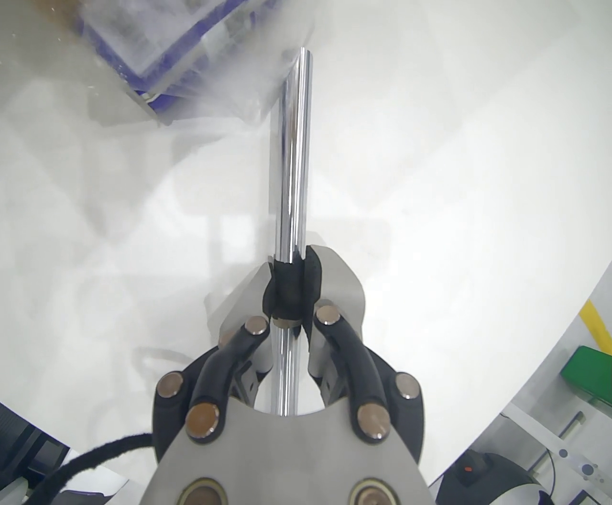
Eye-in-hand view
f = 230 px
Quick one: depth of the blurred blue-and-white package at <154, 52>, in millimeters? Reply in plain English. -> The depth of the blurred blue-and-white package at <154, 52> is 84 mm.
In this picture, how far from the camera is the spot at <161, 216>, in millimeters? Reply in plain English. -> Along the camera's viewing axis, the spot at <161, 216> is 129 mm out.
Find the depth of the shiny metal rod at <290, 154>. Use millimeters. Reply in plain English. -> Seen from the camera, the shiny metal rod at <290, 154> lies at a depth of 107 mm.
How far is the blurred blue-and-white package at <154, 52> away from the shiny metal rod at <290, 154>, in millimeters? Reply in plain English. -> The shiny metal rod at <290, 154> lies at a distance from the blurred blue-and-white package at <154, 52> of about 67 mm.
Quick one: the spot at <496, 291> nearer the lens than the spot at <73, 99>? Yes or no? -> no
